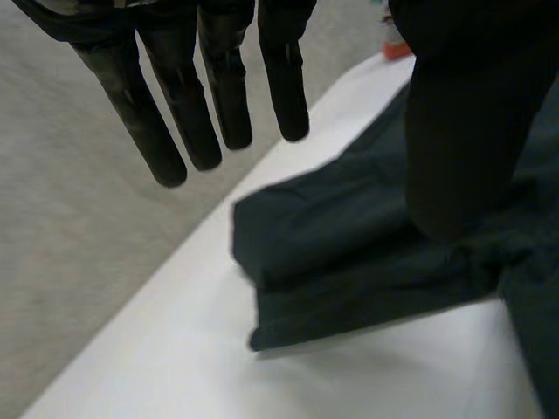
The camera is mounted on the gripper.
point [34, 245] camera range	504 mm
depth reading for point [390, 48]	646 mm
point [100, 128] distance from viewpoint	567 mm
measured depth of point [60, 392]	453 mm
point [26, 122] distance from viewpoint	508 mm
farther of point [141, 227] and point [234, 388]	point [141, 227]
